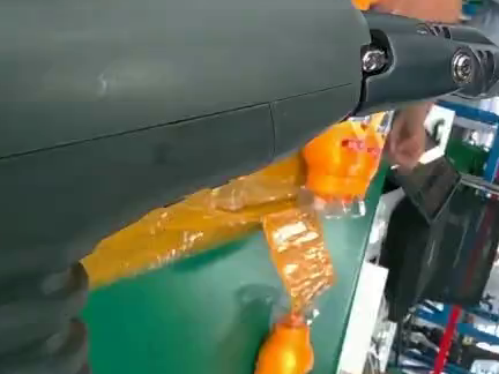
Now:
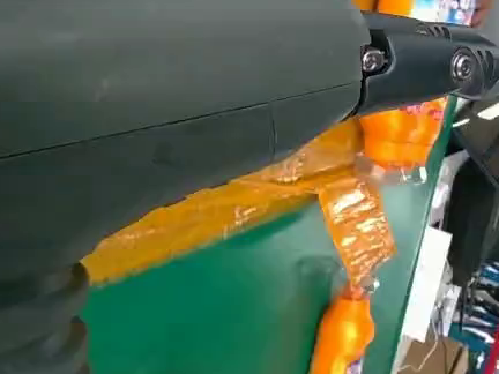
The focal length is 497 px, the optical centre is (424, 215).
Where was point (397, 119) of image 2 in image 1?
[339, 154]
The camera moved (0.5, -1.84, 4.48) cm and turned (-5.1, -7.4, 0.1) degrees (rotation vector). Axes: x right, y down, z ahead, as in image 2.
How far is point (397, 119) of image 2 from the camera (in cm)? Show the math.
Same point in image 1: (339, 154)
Lens distortion: small
Without the rotation = (339, 154) rotated by (5.1, 7.4, -0.1) degrees = (403, 110)
Parallax in y = 110 - 119 = -9 px, too small to triangulate
Depth: about 56.3 cm
